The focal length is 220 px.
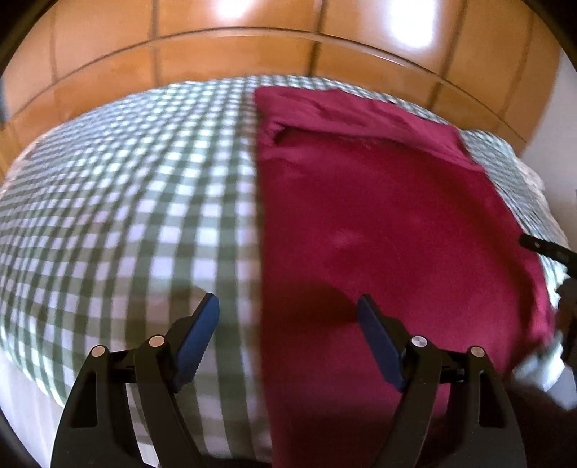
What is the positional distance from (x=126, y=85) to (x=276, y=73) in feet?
1.316

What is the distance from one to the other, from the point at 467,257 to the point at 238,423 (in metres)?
0.227

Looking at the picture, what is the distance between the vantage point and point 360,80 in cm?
44.1

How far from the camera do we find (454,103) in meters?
0.463

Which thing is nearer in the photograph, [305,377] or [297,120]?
[305,377]

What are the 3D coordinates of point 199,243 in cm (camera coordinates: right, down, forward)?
(-6.3, 0.0, 15.4)

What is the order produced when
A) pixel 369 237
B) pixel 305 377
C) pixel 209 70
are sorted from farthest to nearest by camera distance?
pixel 209 70 > pixel 369 237 > pixel 305 377

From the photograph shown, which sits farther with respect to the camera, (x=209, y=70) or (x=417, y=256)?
(x=209, y=70)

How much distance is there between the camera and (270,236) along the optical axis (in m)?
0.158

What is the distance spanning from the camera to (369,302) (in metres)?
0.103

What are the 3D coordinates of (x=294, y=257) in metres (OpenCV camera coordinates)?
(0.005, 0.009, 0.147)

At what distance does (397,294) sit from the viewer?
0.136 m

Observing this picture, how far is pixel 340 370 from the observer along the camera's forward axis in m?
0.106

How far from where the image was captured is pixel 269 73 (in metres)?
0.420

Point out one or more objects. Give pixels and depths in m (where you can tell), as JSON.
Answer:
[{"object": "orange tiled floor", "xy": [252, 54], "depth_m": 0.374}, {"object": "crimson garment", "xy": [390, 223], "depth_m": 0.174}, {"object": "green-and-white checked cloth", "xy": [126, 202], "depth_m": 0.171}, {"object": "white wall", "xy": [555, 126]}]

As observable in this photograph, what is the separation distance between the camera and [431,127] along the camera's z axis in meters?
0.297

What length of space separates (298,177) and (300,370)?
15.6 cm

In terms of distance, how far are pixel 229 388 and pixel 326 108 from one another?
314 mm
